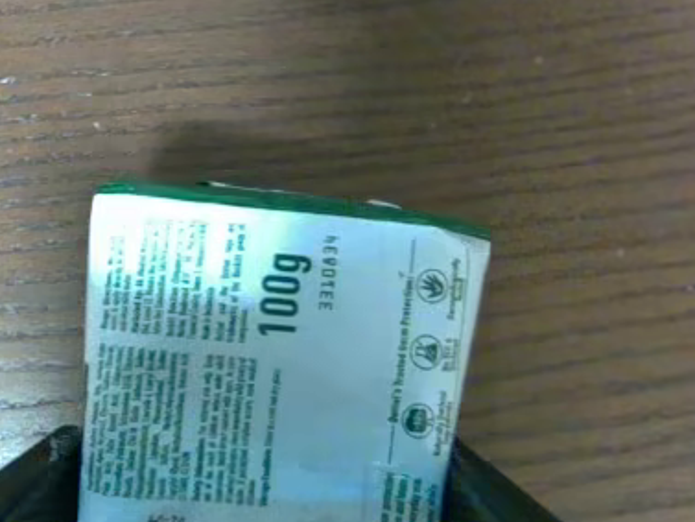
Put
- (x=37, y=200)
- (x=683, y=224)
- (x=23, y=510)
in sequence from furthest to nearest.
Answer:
1. (x=683, y=224)
2. (x=37, y=200)
3. (x=23, y=510)

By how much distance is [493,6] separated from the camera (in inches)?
4.66

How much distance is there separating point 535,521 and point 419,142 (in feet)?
0.224

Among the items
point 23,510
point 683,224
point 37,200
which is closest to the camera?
point 23,510

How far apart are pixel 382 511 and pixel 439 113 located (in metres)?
0.071

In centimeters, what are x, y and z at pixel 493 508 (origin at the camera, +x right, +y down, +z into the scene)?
(1.6, 2.8, 7.2)

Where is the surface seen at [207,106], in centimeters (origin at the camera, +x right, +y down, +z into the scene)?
(-2.6, -2.8, 10.7)

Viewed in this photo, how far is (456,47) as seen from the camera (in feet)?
0.383

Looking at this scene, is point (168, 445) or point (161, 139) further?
point (161, 139)

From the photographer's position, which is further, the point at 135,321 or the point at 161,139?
the point at 161,139

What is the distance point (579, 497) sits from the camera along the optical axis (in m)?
0.119

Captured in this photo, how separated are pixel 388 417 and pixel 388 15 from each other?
7.5cm

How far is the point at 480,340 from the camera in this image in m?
0.116

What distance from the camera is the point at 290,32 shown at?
110mm

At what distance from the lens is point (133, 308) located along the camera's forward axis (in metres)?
0.073

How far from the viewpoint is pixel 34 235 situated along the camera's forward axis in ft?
0.327

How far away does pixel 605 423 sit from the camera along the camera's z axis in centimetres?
12.1

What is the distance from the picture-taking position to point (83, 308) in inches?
3.99

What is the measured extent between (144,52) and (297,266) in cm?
5.7

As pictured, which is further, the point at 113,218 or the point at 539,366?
the point at 539,366

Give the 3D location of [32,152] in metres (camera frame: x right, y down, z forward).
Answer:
(-0.057, -0.020, 0.100)

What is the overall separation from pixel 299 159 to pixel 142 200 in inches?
1.66

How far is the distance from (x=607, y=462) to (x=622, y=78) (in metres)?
0.073
